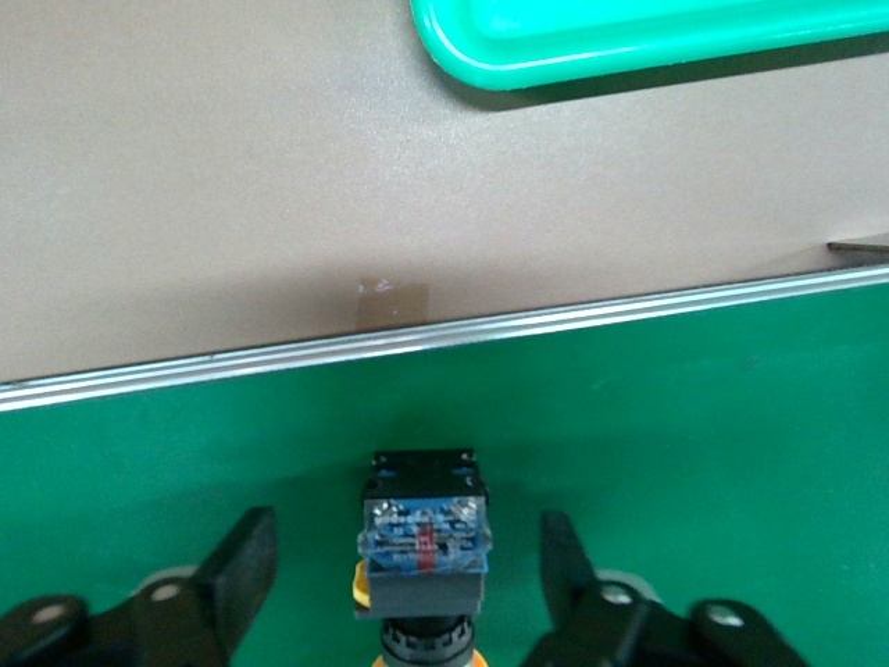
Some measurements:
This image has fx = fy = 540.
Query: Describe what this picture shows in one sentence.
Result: A small electrical part with a clear blue-tinted section and bits of yellow sits between two black gripper fingers over a green surface, with a metal strip, a tan surface and part of a bright green plastic item beyond it.
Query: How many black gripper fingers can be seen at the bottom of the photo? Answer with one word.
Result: Two
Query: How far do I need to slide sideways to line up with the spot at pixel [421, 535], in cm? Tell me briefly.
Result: Looks like 0.4 centimeters right.
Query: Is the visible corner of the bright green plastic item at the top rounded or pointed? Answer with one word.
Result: Rounded
